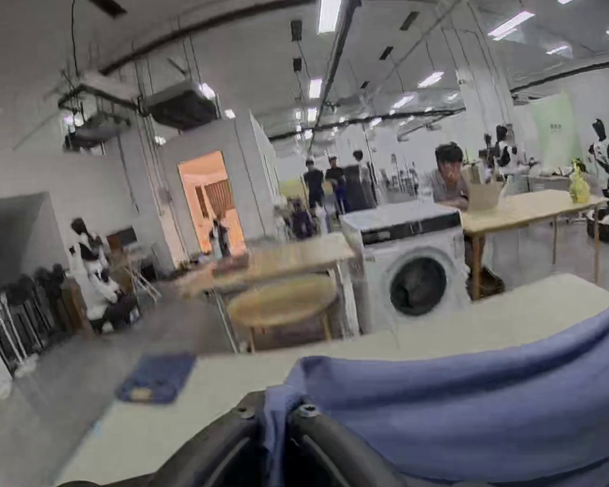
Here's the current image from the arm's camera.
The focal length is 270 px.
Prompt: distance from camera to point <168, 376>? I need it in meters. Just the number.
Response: 0.78

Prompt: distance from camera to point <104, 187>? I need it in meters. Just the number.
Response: 4.49

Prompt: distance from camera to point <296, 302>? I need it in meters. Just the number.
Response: 1.65

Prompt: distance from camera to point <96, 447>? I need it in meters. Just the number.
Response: 0.46

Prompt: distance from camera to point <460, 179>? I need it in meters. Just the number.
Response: 1.92

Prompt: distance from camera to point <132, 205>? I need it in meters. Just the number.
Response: 5.13

